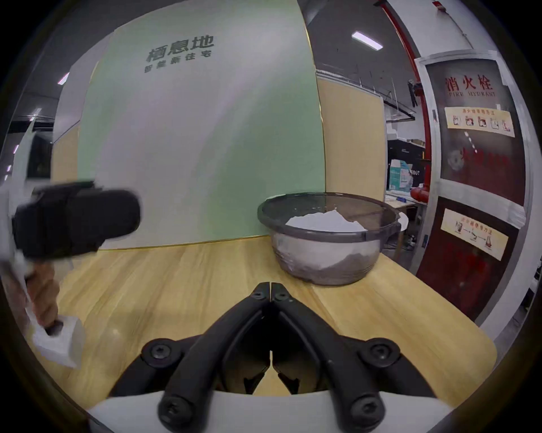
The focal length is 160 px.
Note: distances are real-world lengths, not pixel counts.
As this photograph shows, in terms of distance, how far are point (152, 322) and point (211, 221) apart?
0.38 metres

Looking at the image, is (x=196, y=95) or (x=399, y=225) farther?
(x=196, y=95)

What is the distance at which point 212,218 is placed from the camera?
0.54 m

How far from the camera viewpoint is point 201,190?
0.51 m

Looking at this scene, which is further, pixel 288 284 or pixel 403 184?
pixel 403 184

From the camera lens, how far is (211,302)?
0.966 feet

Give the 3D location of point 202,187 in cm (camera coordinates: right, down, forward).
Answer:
(-23.3, -9.9, 50.9)

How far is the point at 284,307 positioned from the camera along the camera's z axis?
0.08 metres

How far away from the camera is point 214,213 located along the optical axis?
0.54 meters

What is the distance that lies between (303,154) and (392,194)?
3.701 ft

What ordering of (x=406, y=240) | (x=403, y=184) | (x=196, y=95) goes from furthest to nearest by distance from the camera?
1. (x=406, y=240)
2. (x=403, y=184)
3. (x=196, y=95)

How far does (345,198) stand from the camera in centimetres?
52.0

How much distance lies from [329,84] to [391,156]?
2124 mm

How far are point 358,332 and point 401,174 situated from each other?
156.8cm

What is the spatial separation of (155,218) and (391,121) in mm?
8756

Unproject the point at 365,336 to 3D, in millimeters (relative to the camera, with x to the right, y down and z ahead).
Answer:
(159, 201, 189)

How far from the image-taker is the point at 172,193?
1.611 ft

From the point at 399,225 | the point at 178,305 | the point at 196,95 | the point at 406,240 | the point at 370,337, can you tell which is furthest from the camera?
the point at 406,240

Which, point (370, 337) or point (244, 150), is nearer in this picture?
point (370, 337)

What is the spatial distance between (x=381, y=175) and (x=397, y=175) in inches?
31.87

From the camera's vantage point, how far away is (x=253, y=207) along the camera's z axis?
0.56m

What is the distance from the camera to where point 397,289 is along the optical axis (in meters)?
0.27

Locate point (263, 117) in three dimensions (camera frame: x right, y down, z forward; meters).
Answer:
(-0.026, -0.344, 0.487)
